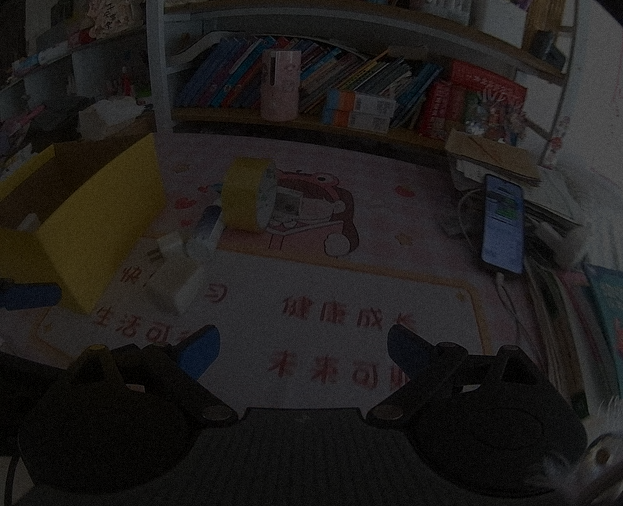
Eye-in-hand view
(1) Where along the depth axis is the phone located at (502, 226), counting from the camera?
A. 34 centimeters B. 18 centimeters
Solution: A
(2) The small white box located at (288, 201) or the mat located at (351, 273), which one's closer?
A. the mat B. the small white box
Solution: A
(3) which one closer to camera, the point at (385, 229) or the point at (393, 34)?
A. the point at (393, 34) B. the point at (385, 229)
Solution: B
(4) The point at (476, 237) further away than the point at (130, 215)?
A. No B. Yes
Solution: B
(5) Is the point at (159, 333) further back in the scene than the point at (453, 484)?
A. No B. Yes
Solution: B
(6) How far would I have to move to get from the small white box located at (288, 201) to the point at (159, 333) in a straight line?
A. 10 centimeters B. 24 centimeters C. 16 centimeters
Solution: B
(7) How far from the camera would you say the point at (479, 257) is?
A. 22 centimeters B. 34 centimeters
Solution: B
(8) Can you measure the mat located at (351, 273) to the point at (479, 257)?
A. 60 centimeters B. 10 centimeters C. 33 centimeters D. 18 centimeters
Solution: D
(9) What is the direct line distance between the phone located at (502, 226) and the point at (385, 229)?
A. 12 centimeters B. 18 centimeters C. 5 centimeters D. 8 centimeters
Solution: B
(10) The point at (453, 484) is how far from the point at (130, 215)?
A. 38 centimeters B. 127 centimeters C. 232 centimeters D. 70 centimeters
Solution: A
